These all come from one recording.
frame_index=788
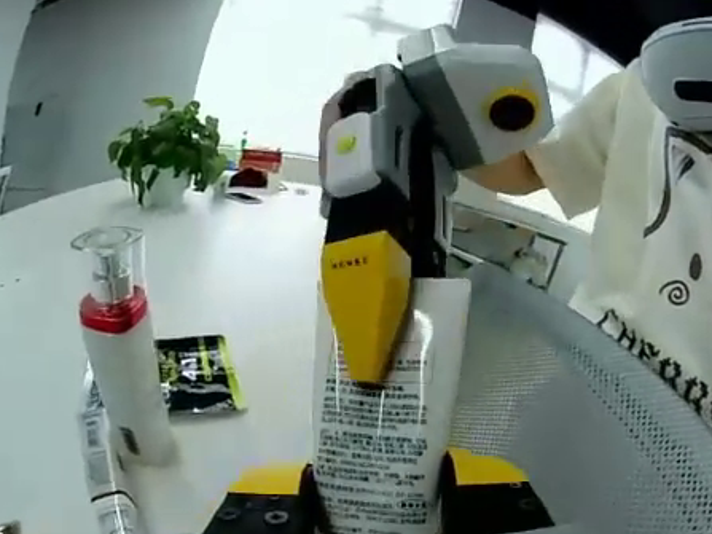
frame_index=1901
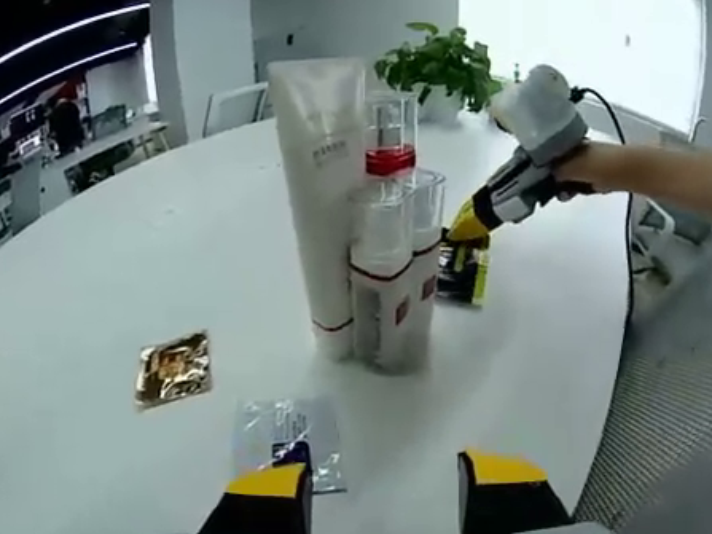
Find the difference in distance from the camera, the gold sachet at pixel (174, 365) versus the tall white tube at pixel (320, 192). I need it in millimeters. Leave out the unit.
66
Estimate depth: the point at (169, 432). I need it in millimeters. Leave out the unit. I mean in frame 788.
201
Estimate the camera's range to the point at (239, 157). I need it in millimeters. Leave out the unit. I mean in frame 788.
1513
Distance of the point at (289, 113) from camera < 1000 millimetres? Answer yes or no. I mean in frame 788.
No.
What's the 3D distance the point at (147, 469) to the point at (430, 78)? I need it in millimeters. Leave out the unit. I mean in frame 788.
298
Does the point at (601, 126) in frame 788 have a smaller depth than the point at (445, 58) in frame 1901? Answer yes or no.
Yes.
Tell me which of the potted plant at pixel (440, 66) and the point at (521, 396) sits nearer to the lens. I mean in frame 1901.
point at (521, 396)
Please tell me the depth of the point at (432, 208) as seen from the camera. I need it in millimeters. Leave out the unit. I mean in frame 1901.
179
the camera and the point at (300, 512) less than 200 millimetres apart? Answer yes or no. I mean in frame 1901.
Yes.
